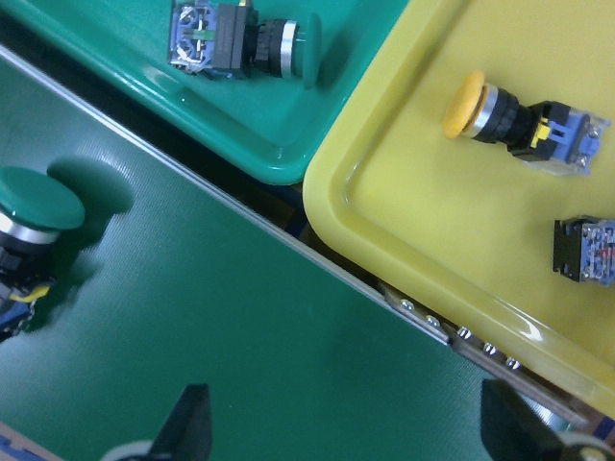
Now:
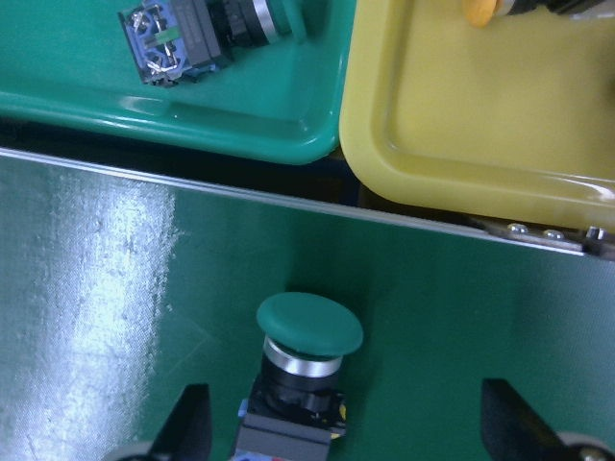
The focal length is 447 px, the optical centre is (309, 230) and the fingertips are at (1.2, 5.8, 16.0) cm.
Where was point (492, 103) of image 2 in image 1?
[437, 201]
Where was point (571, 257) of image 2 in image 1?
[435, 343]
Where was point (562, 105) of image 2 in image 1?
[490, 225]
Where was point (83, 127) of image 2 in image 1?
[101, 74]
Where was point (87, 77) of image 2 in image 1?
[126, 35]
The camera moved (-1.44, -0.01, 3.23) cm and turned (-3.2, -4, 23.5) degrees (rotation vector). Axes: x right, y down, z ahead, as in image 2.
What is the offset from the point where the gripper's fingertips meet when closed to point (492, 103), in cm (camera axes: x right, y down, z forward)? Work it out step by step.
In image 1: (437, 201)
Lens distortion: small
Corrected for the turn = (437, 201) rotated by (3.2, 4, -23.5) degrees = (444, 119)
Shift in x = 444 − 492 = -48 px
Pixels from centre = 444 − 309 = 135 px
Depth = (focal length × move right − pixels from centre × move ahead) / shift = (447 × (-1.44) − 135 × 3.23) / (-48) = (-643.68 − 436.05) / (-48) = -1079.73 / (-48) = 22.5 cm
Right of the camera = (x − centre x) × depth / focal length = (492 − 309) × 22.5 / 447 = 9.2 cm
Down from the camera = (y − centre y) × depth / focal length = (103 − 230) × 22.5 / 447 = -6.4 cm
Offset = (right, down, depth) − fingertips = (9.2, -6.4, 22.5) − (1.2, 5.8, 16.0) = (8.0, -12.2, 6.5) cm
Between the fingers? no
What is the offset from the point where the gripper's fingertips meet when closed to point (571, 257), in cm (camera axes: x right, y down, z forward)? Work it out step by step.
In image 1: (435, 343)
Lens distortion: small
Corrected for the turn = (435, 343) rotated by (3.2, 4, -23.5) degrees = (498, 253)
Shift in x = 498 − 571 = -73 px
Pixels from centre = 498 − 309 = 189 px
Depth = (focal length × move right − pixels from centre × move ahead) / shift = (447 × (-1.44) − 189 × 3.23) / (-73) = (-643.68 − 610.47) / (-73) = -1254.15 / (-73) = 17.2 cm
Right of the camera = (x − centre x) × depth / focal length = (571 − 309) × 17.2 / 447 = 10.1 cm
Down from the camera = (y − centre y) × depth / focal length = (257 − 230) × 17.2 / 447 = 1.0 cm
Offset = (right, down, depth) − fingertips = (10.1, 1.0, 17.2) − (1.2, 5.8, 16.0) = (8.9, -4.8, 1.2) cm
Between the fingers? no
